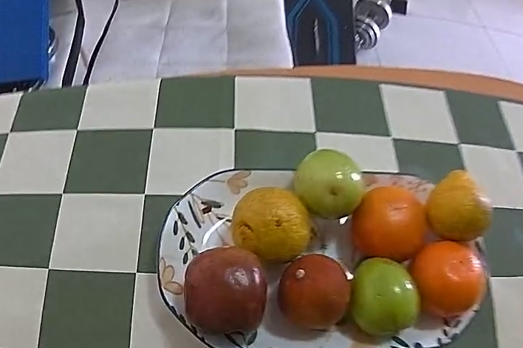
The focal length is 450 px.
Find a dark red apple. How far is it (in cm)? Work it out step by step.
Pixel: (224, 280)
Edges: (225, 247), (225, 332)
Apparent size = 332 - 247 = 85 px
True size ~ 5.8 cm
Depth = focal length * true size / apparent size = 450 * 5.8 / 85 = 30.7 cm
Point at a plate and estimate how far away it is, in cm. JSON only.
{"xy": [195, 226], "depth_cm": 37.9}
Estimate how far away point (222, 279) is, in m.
0.302
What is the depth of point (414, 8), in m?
1.641
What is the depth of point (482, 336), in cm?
35.1
